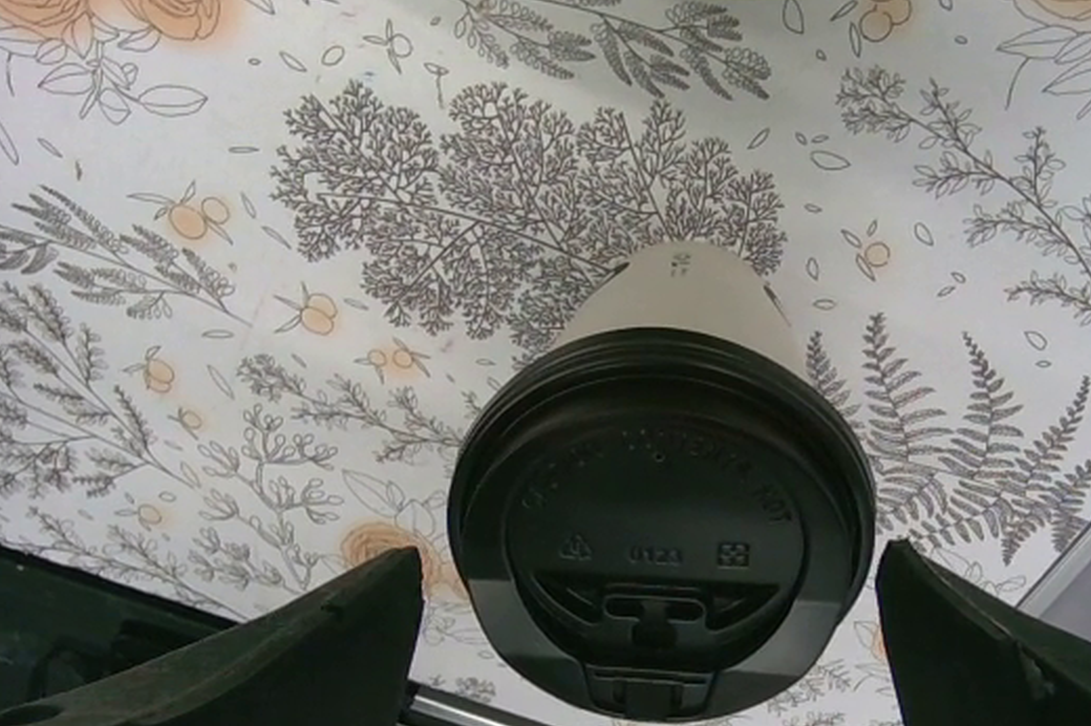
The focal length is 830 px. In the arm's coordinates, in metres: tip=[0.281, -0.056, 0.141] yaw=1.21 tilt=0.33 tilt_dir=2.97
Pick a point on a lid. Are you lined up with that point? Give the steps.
Lid: pixel (664, 521)
Spot straight below the gripper: (654, 527)
Offset right in the picture ≈ 0.002 m
Offset up in the picture ≈ 0.001 m
Picture right, in the arm's axes = (cos(yaw), sin(yaw)) = (cos(1.21), sin(1.21)) = (0.353, 0.936)
Picture up, in the arm's axes = (-sin(yaw), cos(yaw)) = (-0.936, 0.353)
Move = offset right · picture right + offset up · picture up = 0.002 · (0.353, 0.936) + 0.001 · (-0.936, 0.353) = (0.000, 0.002) m
Target = tip + move = (0.281, -0.056) + (0.000, 0.002) = (0.281, -0.054) m
Distance to move = √(0.000² + 0.002²) = 0.002 m
Lined up (within 0.02 m)? 0.002 < 0.02, so yes
